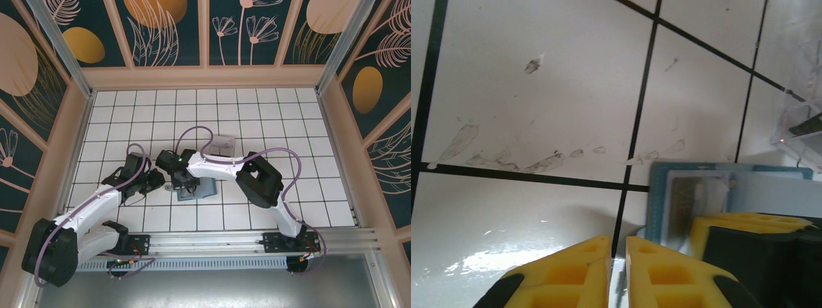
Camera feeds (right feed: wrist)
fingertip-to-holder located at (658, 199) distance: 7 cm
